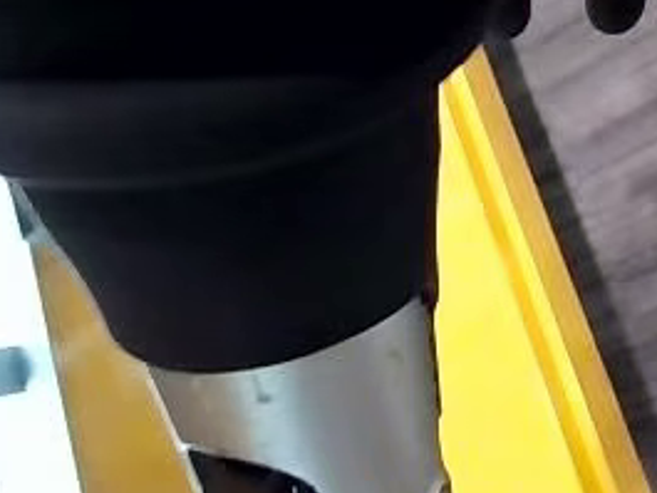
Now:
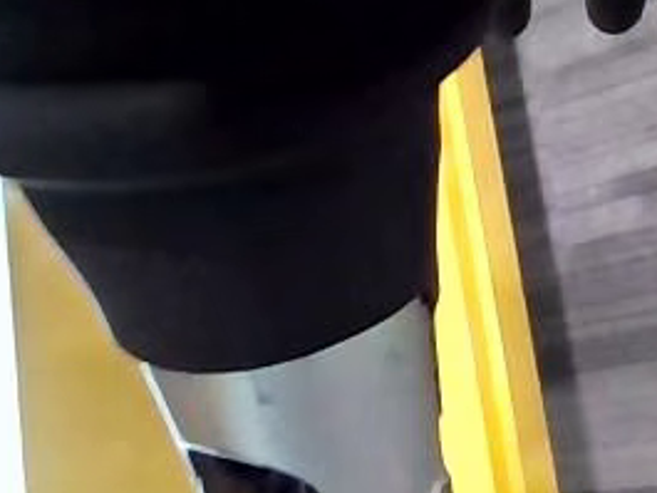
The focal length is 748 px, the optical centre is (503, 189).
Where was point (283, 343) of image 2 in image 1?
on the gripper
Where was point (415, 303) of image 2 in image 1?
on the gripper
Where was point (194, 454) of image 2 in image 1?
on the gripper
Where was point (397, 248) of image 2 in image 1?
on the gripper
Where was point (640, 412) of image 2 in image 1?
out of view
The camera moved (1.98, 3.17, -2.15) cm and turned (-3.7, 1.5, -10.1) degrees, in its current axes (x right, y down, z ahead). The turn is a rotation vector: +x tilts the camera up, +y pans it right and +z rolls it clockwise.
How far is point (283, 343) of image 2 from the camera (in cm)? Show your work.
Match in image 1: it moves with the camera, so can't triangulate
Depth by eye ~ 5.7 cm
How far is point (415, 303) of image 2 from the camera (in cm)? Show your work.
Match in image 1: it moves with the camera, so can't triangulate
Depth by eye ~ 6.7 cm
